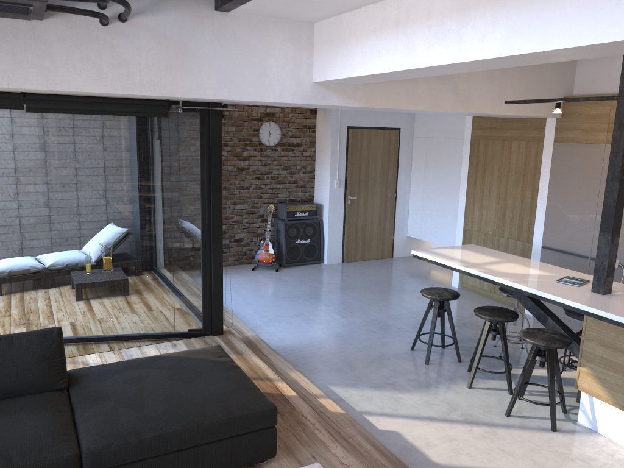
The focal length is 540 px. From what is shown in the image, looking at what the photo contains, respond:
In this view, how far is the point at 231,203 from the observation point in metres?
8.00

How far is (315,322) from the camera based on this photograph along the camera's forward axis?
5876mm

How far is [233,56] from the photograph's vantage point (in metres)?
3.98

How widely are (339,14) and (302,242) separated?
4.69 meters

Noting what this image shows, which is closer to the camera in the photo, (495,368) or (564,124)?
(495,368)

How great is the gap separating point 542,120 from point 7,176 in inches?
209

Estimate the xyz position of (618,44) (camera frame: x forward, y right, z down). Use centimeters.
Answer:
(221, 125, -81)

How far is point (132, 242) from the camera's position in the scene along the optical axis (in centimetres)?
462

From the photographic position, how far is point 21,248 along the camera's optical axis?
446 centimetres

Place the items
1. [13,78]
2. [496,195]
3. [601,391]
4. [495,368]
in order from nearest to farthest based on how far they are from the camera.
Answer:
[13,78]
[601,391]
[495,368]
[496,195]

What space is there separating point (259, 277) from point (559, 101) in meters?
4.60

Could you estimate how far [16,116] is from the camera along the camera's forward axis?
4.25 meters

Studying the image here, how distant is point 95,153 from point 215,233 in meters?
1.17

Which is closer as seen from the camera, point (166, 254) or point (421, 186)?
point (166, 254)

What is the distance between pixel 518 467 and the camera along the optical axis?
11.2ft

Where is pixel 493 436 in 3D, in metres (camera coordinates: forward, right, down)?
(3.74, 1.26, 1.35)

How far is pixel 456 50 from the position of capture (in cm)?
291

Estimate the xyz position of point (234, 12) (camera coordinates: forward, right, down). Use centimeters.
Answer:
(392, -56, -167)

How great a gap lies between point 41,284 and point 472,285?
514 centimetres

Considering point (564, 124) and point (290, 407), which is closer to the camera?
point (290, 407)

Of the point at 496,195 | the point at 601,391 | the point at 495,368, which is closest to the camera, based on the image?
the point at 601,391

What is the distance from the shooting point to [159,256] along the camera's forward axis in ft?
15.4

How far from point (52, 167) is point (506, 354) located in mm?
3978
